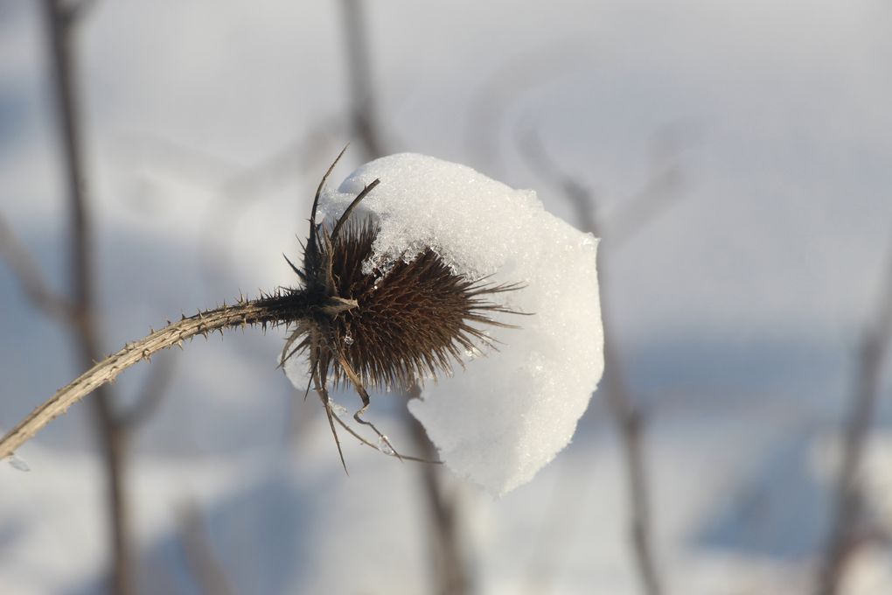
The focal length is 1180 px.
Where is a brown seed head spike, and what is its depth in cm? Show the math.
Location: (383, 313)
Opposite edges: (295, 291), (490, 342)
Size in pixels = √((490 − 295)² + (342 − 291)²) = 202 px
Physical size ≈ 4.7 cm
Distance from the camera = focal length × physical size ÷ size in pixels = 1180 × 4.7 ÷ 202 = 27.5 cm
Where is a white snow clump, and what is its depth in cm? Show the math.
Location: (530, 357)
Opposite edges: (436, 158), (548, 461)
Size in pixels = √((548 − 436)² + (461 − 158)²) = 323 px
Physical size ≈ 7.8 cm
Distance from the camera = focal length × physical size ÷ size in pixels = 1180 × 7.8 ÷ 323 = 28.5 cm
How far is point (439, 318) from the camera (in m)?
0.279
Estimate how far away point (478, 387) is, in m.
0.296
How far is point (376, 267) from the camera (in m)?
0.274
